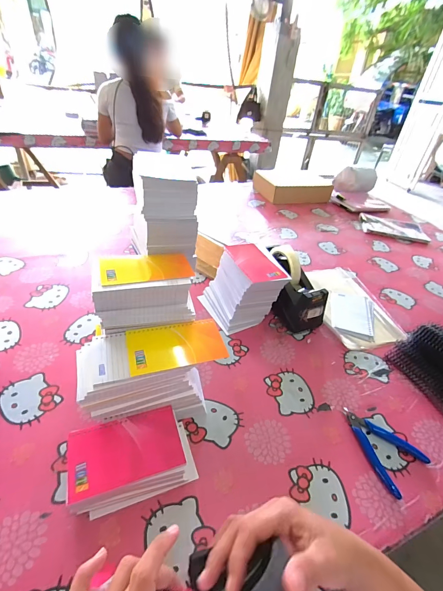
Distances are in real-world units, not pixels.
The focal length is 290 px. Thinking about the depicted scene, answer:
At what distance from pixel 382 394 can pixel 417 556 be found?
3.174ft

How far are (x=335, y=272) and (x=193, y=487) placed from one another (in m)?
0.611

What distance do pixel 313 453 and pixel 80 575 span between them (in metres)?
0.307

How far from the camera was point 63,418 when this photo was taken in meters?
0.422

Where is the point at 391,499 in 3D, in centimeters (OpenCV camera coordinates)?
(22.4, 26.8, 38.6)

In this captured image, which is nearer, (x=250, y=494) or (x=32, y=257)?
(x=250, y=494)

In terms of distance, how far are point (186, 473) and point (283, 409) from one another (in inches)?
6.89

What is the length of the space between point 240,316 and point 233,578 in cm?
40.1

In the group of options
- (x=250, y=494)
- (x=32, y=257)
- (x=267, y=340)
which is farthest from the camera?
(x=32, y=257)

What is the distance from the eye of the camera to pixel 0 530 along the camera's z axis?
32.4cm

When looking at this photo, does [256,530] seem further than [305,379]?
No

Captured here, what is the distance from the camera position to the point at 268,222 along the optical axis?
1.061m

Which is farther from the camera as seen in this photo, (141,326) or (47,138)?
(47,138)

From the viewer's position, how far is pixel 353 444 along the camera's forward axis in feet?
1.435

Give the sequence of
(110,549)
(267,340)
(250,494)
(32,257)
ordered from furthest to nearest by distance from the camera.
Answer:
(32,257) → (267,340) → (250,494) → (110,549)

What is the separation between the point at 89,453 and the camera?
1.155ft

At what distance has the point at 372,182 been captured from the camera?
1322 millimetres

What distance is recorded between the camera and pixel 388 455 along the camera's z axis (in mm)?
431

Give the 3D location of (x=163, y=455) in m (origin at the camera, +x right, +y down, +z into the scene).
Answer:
(-0.072, 0.197, 0.363)

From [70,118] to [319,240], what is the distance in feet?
7.391

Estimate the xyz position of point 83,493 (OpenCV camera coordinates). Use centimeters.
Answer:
(-15.3, 21.9, 32.4)

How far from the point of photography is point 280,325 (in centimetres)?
62.0

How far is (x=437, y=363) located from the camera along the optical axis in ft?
1.791
